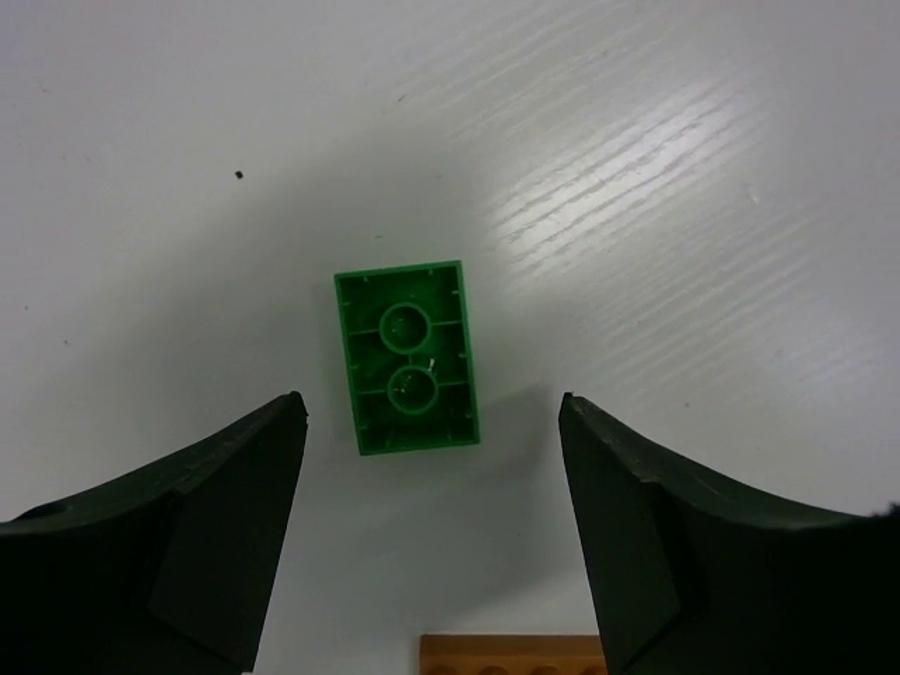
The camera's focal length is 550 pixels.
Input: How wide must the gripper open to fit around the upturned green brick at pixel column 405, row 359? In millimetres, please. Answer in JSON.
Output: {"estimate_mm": 31}
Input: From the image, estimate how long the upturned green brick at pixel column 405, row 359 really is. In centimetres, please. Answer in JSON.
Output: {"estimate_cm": 5}
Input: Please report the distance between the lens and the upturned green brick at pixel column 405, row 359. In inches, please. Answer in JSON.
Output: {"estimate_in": 6}
